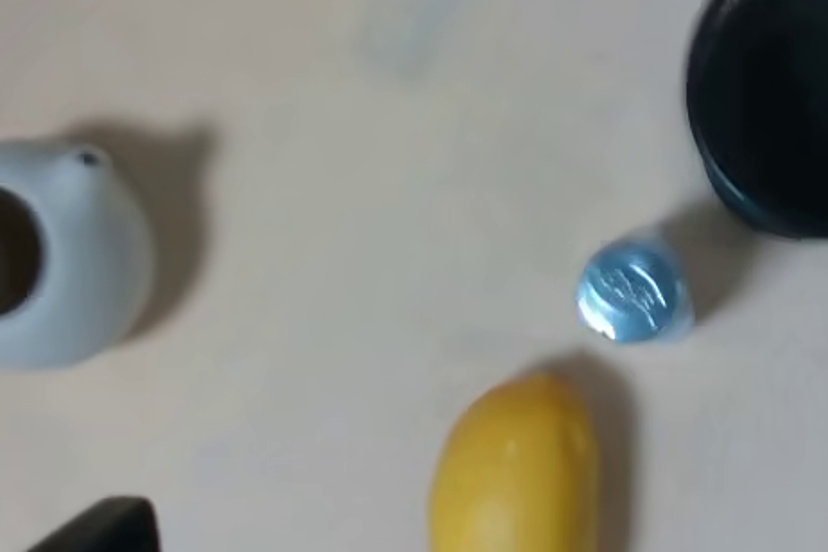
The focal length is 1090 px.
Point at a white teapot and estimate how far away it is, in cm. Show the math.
Position in the image: (33, 248)
Opposite edges: (48, 142), (48, 366)
Apparent size = 366 - 142 = 224 px
Actual size ≈ 8.3 cm
Depth = focal length · actual size / apparent size = 1090 · 8.3 / 224 = 40.4 cm
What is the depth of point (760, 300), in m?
0.41
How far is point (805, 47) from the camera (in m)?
0.36
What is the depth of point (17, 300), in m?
0.41
